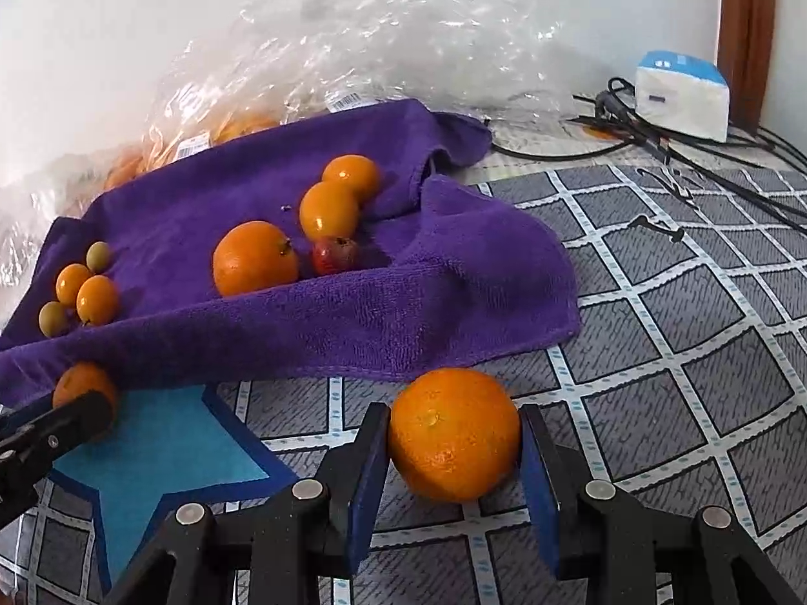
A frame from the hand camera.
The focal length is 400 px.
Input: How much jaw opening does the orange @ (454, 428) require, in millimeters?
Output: 36 mm
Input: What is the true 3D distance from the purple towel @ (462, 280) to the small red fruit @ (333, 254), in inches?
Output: 2.6 in
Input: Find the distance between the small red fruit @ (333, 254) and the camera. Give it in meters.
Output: 0.170 m
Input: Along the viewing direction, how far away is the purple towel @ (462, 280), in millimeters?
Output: 137 mm
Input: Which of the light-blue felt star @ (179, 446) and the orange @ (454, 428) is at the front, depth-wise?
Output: The orange
